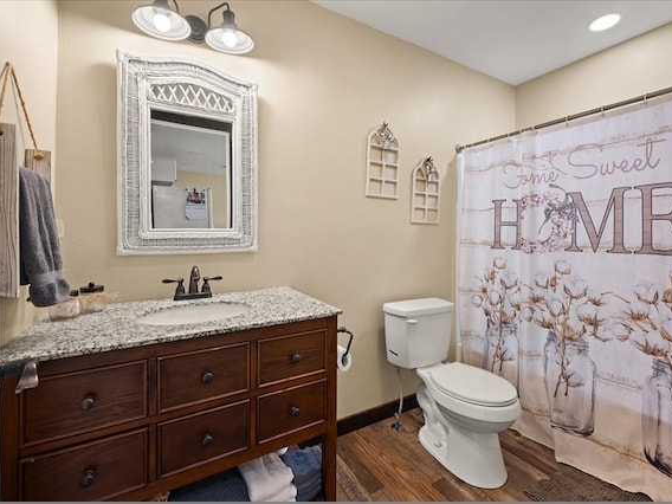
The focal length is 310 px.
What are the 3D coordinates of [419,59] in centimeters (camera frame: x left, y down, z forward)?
(-58, -134, 218)

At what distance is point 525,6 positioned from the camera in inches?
69.9

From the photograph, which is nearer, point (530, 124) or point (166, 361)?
point (166, 361)

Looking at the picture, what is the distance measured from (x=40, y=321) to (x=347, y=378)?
152 centimetres

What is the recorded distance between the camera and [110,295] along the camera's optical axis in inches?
51.3

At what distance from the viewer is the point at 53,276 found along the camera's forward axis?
3.19ft

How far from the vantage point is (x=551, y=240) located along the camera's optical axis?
1.81 metres

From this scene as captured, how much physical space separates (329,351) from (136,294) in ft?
2.98

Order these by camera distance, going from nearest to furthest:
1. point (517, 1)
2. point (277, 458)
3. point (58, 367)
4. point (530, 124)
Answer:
1. point (58, 367)
2. point (277, 458)
3. point (517, 1)
4. point (530, 124)

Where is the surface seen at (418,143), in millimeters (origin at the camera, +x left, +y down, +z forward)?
(-583, -765, 2206)

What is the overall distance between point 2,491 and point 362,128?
2.10 metres

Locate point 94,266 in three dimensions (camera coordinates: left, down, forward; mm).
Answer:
(1034, 64, 1342)

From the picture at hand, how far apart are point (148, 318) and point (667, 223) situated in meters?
2.28

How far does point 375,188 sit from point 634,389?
1692mm

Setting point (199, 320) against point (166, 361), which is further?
point (199, 320)

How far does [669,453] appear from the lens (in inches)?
55.9

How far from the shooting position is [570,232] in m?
1.72

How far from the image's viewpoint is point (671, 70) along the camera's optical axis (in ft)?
6.23

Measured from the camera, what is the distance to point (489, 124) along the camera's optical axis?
2574 mm

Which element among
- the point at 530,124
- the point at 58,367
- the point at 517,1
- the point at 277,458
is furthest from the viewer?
the point at 530,124

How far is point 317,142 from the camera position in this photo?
6.00 ft

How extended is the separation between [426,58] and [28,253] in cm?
244

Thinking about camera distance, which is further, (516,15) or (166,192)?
(516,15)
